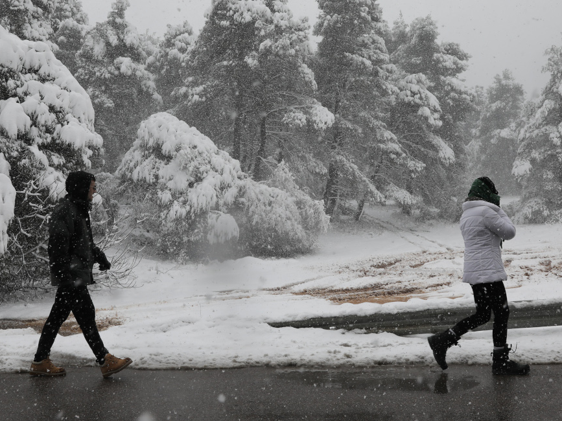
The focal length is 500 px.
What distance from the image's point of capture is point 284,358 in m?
4.51

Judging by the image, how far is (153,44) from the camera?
107ft

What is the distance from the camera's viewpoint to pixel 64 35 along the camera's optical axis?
79.5ft

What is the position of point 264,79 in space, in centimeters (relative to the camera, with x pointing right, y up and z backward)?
(-72, 571, -2181)

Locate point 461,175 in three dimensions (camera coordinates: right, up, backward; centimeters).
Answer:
(1091, 214, -2972)

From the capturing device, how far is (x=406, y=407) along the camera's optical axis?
332 centimetres

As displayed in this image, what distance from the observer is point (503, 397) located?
3449 mm

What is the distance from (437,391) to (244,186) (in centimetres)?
1388

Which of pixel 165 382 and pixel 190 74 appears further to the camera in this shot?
pixel 190 74

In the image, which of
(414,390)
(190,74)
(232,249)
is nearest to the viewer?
(414,390)

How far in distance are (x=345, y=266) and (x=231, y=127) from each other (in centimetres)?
971

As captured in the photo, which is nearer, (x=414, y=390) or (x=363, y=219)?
(x=414, y=390)

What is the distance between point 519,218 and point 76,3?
85.7 ft

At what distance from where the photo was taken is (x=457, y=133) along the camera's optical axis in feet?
98.3

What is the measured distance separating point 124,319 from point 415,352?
4743 mm

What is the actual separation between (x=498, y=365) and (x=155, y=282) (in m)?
10.2

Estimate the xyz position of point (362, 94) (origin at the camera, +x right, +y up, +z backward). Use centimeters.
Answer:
(425, 608, -2588)

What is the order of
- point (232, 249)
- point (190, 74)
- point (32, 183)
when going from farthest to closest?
1. point (190, 74)
2. point (232, 249)
3. point (32, 183)

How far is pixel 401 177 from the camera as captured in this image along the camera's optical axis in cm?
2768

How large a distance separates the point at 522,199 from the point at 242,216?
1928cm

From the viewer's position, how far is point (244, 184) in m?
17.1

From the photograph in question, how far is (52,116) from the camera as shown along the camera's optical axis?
10.8 metres
